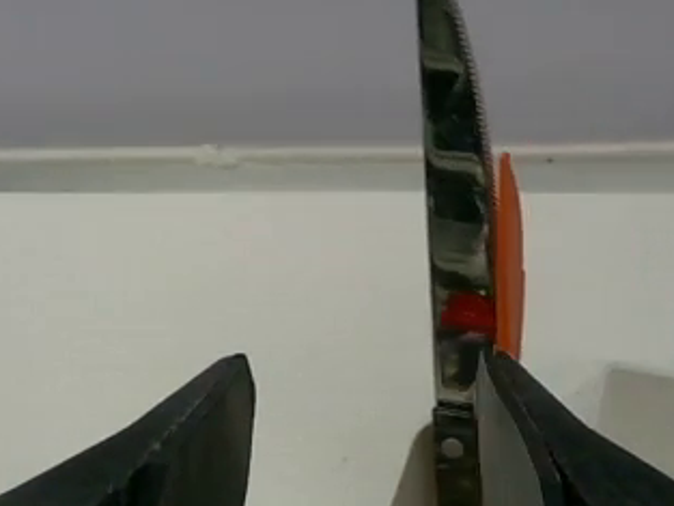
Q1. Estimate depth: the flat orange utensil. (Unit: cm)
A1. About 19.8 cm.

Q2. Give the pixel coordinates of the grey-bladed knife.
A2. [446, 169]

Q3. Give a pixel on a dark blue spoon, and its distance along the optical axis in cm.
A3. Can't see any dark blue spoon.

